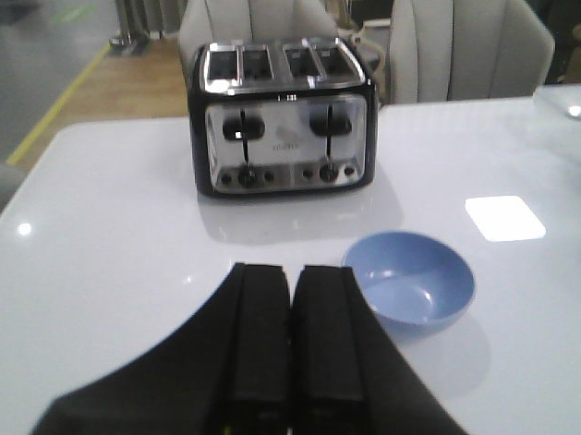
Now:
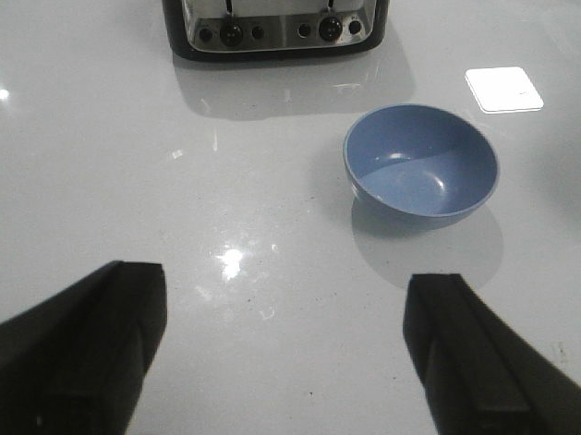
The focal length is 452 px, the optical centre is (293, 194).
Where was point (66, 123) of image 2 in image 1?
[105, 251]
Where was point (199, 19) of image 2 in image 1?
[222, 167]
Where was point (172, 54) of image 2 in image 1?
[197, 193]
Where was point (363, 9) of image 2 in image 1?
[355, 158]
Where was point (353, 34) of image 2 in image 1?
[348, 177]
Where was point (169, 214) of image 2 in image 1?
hidden
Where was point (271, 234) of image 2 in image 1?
hidden
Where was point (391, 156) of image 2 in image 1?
[383, 274]
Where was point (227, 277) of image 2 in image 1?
hidden
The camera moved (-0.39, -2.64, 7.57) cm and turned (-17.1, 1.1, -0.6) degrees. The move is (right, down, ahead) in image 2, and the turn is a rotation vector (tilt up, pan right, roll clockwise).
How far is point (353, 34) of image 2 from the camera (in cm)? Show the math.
Match in image 1: (348, 177)
Lens distortion: small
Without the rotation = (348, 177) rotated by (17.1, -1.1, 0.6) degrees = (343, 37)
Disparity in x = 343 - 353 = -10 px
Pixels from centre = 343 - 293 = 50 px
Depth = (focal length * move right - pixels from centre * move ahead) / disparity = (452 * (-0.39) - 50 * 7.57) / (-10) = (-176.28 - 378.5) / (-10) = -554.78 / (-10) = 55.5 cm
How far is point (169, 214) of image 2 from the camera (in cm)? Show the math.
Match in image 1: hidden, so can't triangulate
Depth by eye ~ 42.8 cm
